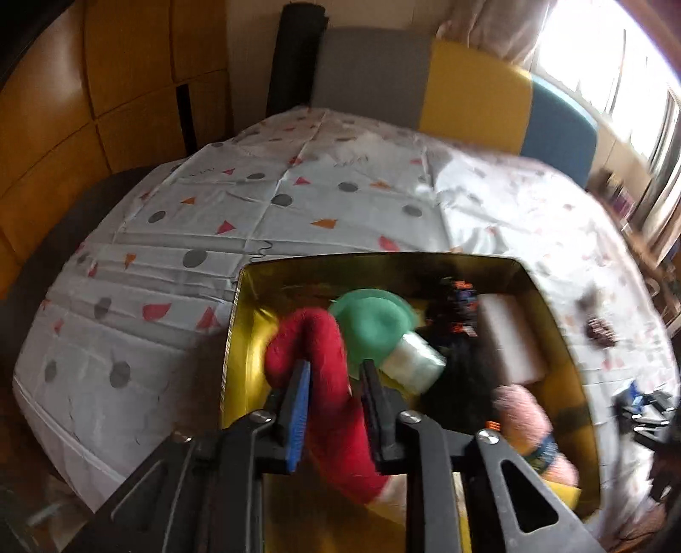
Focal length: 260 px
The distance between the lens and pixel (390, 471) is 64 millimetres.
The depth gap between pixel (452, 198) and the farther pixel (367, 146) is 62 millimetres.
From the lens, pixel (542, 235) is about 368 millimetres away.
